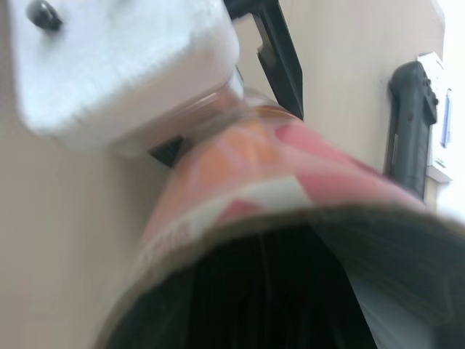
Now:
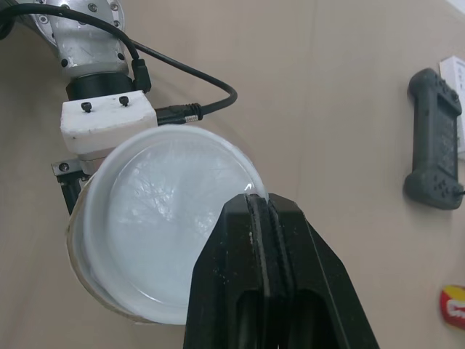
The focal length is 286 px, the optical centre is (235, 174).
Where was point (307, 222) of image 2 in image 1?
on the gripper
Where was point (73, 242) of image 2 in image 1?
moved
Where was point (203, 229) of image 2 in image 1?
out of view
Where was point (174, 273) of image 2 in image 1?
out of view
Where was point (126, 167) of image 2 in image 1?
moved
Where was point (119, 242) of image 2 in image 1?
out of view
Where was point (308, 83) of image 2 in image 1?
hidden
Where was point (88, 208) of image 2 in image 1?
moved
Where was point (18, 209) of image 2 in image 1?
out of view
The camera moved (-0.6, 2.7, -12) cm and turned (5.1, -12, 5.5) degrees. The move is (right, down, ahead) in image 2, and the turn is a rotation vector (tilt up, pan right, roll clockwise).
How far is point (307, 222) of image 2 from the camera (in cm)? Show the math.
Match in image 1: it moves with the camera, so can't triangulate
Estimated depth ≈ 7.3 cm
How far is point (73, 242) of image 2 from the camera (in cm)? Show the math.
Match in image 1: it moved, so can't triangulate
Estimated depth ≈ 10.1 cm
